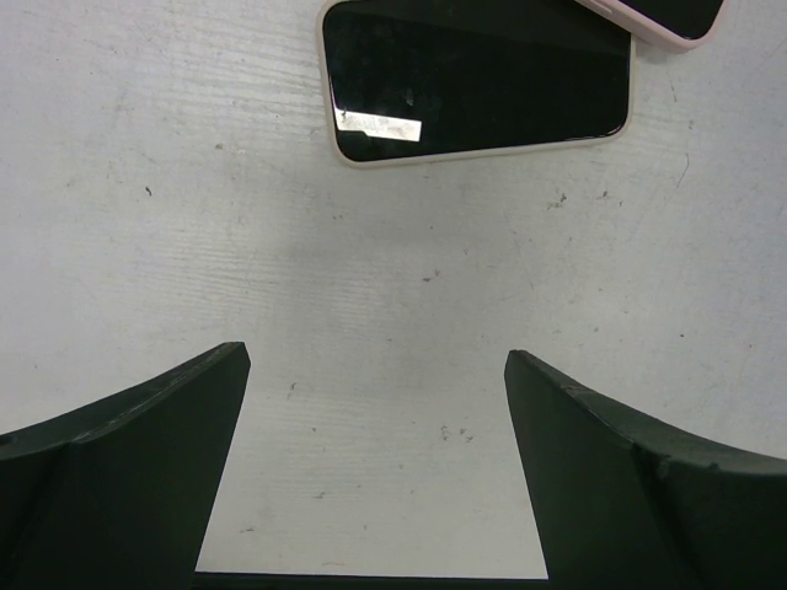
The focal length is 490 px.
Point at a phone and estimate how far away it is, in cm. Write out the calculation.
Pixel: (431, 80)
Edges: (324, 83), (631, 83)
Size in pixels = 631 - 324 = 307 px
True size: about 14.8 cm
Depth = focal length * true size / size in pixels = 490 * 14.8 / 307 = 23.6 cm
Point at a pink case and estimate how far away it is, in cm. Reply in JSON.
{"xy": [630, 21], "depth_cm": 21.4}
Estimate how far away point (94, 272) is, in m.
0.243
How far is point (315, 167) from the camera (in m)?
0.239
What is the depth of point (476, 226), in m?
0.256
